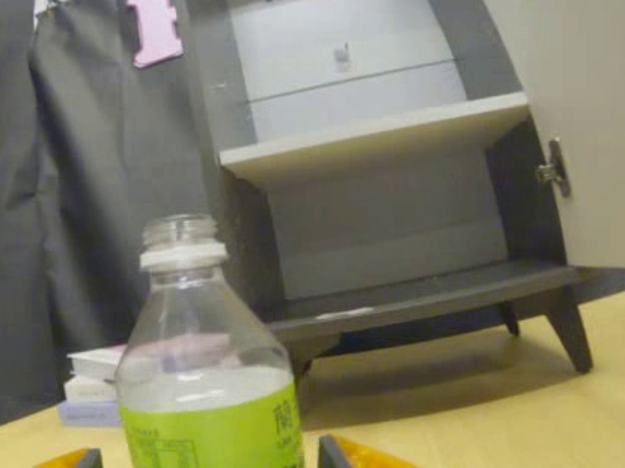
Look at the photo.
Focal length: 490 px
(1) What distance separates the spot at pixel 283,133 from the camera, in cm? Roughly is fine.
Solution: about 80 cm
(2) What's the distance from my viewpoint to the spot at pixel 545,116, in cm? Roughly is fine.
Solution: about 45 cm
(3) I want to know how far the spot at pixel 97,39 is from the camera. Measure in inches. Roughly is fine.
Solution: about 51 in
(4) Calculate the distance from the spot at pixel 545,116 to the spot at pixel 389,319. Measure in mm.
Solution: about 287 mm
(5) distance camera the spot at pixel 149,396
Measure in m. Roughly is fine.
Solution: about 0.13 m
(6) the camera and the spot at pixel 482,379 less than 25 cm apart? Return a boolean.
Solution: false
